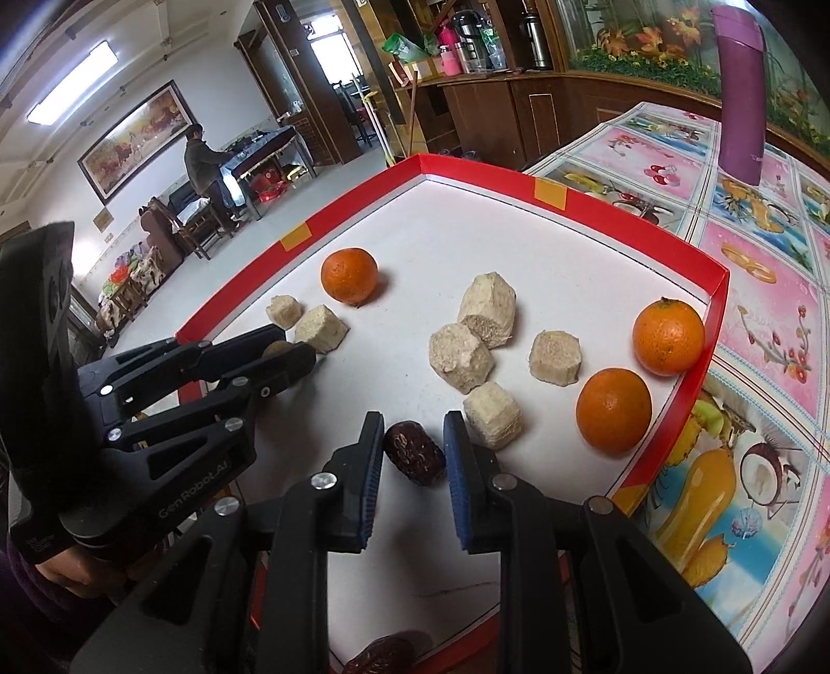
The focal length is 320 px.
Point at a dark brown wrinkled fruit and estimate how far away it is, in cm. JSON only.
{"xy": [413, 452], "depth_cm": 11.5}
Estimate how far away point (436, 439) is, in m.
0.130
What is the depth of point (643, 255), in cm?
14.7
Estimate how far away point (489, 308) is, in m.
0.133
